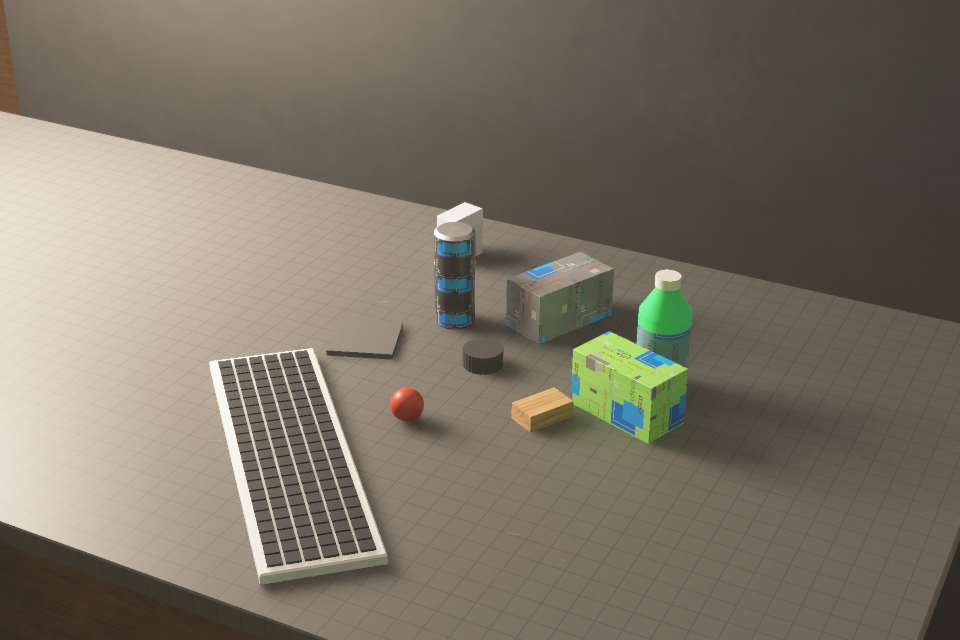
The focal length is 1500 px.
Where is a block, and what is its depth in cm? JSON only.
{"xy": [542, 409], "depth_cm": 174.2}
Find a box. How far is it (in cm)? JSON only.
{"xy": [559, 297], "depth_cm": 190.7}
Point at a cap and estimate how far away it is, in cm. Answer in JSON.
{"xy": [482, 356], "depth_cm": 184.5}
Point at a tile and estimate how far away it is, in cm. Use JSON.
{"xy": [364, 338], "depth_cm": 191.3}
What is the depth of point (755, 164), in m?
2.23
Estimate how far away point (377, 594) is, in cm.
148.0
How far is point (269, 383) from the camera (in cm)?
179.7
